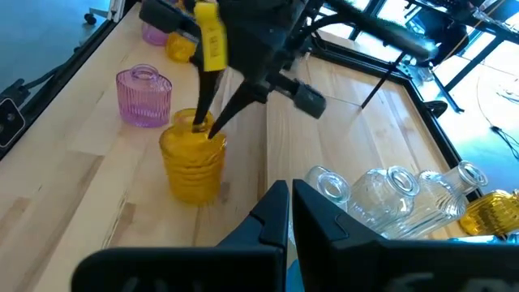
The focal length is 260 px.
Q: Does the pink vase at x=143, y=97 fit in 33mm of space side to side? Answer yes or no.
A: No.
Q: Along the viewing direction, how far away is the pink vase at x=143, y=97 in mm?
A: Relative to the camera, the pink vase at x=143, y=97 sits at a depth of 345mm.
Q: I'd like the distance from the camera to the yellow vase at x=192, y=163. In mm, please.
A: Looking through the camera, the yellow vase at x=192, y=163 is about 271mm away.
